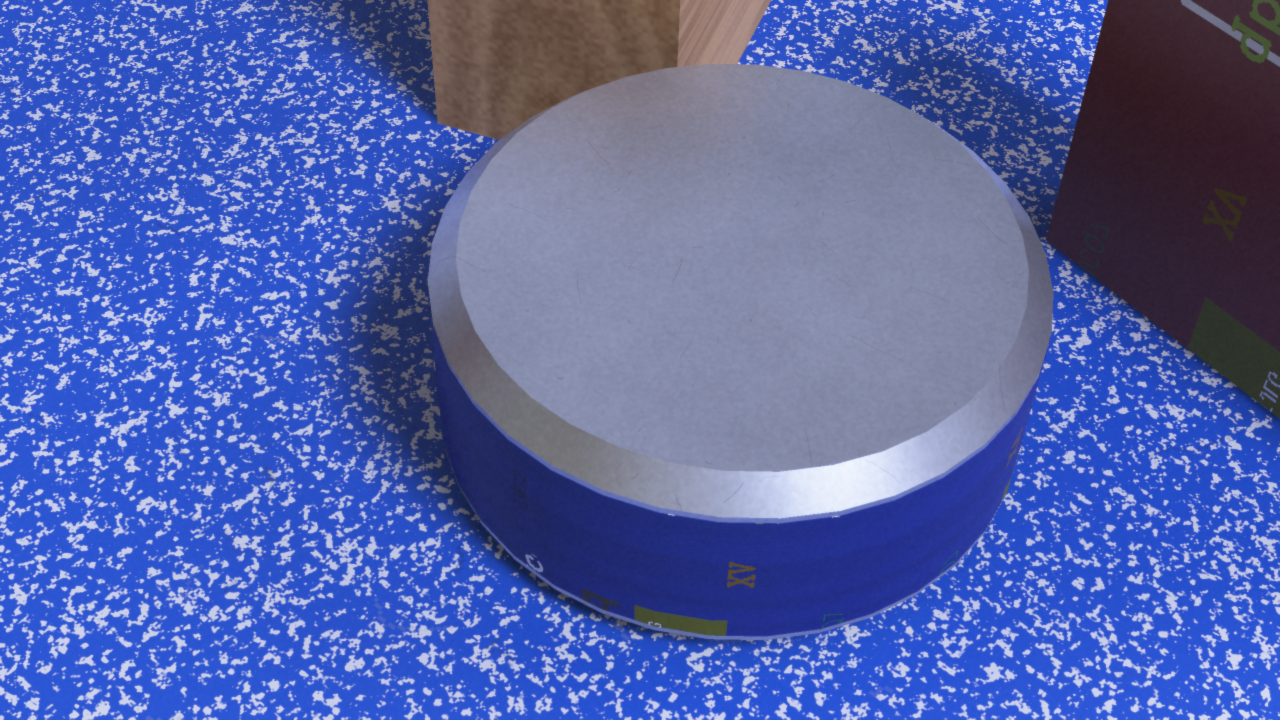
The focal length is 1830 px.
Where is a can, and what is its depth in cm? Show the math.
Position in the image: (736, 348)
Endpoints: (434, 352), (1046, 352)
Apparent size = 1046 - 434 = 612 px
Real size: about 8.0 cm
Depth = focal length * real size / apparent size = 1830 * 8.0 / 612 = 23.9 cm
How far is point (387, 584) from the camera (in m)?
0.252
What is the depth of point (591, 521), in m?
0.230
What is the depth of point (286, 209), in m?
0.300
